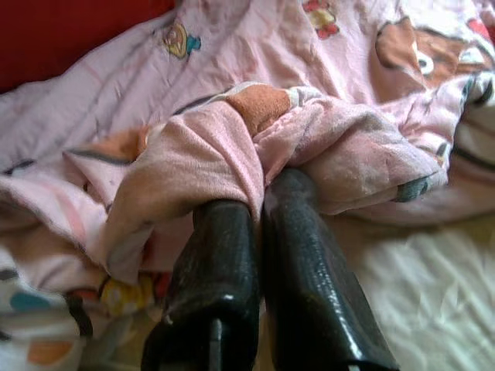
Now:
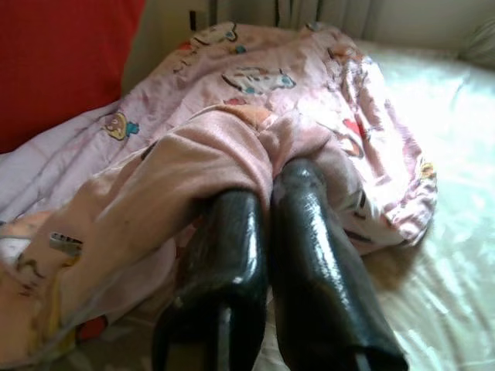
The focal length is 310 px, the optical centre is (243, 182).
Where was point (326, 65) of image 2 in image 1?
out of view
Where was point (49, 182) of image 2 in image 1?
[107, 111]
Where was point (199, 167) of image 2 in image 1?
moved
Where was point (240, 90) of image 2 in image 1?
out of view
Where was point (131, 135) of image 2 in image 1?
[193, 52]
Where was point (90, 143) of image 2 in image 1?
[148, 62]
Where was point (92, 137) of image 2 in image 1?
[149, 54]
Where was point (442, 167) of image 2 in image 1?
out of view
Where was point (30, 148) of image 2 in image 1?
[82, 69]
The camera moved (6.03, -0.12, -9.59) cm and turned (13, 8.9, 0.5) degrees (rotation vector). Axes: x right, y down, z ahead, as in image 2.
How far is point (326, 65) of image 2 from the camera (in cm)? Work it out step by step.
Same point in image 1: out of view, so can't triangulate
Estimated depth ≈ 97.2 cm
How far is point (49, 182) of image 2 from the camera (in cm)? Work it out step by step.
Same point in image 1: (107, 111)
Lens distortion: small
With the camera's turn undone = (107, 111) rotated by (-13, -8.9, -0.5) degrees = (49, 181)
Disparity in y = 181 − 182 = -1 px, too small to triangulate
Estimated depth ≈ 47.4 cm
